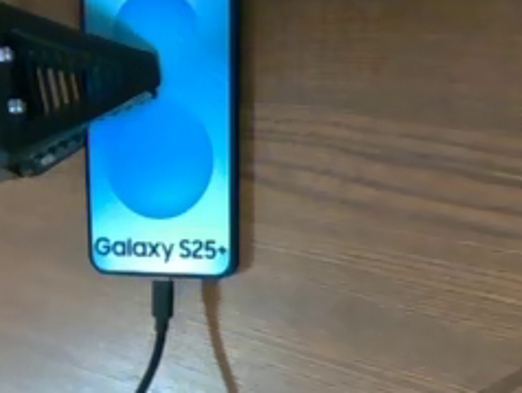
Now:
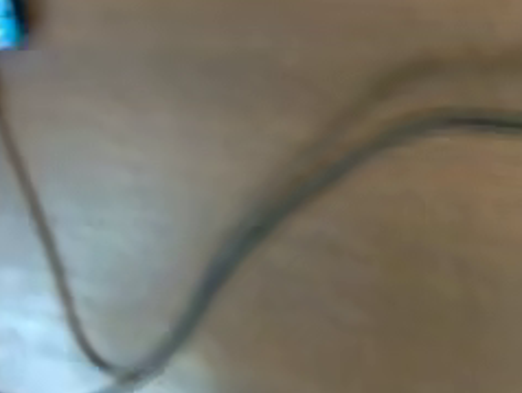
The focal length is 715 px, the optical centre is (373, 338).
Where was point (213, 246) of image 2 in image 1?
out of view
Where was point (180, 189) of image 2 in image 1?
out of view
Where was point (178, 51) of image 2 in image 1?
[357, 304]
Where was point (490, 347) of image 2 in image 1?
out of view
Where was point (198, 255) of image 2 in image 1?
out of view
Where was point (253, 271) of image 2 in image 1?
out of view
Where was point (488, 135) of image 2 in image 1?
out of view
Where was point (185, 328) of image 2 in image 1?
out of view
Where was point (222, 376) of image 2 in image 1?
out of view
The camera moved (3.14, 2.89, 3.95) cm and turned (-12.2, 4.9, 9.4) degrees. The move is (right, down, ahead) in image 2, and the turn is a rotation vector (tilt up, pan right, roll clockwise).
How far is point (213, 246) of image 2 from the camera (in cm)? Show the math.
Same point in image 1: out of view, so can't triangulate
Depth by eye ≈ 29.0 cm
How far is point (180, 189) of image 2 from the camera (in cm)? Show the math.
Same point in image 1: out of view, so can't triangulate
Depth by eye ≈ 28.5 cm
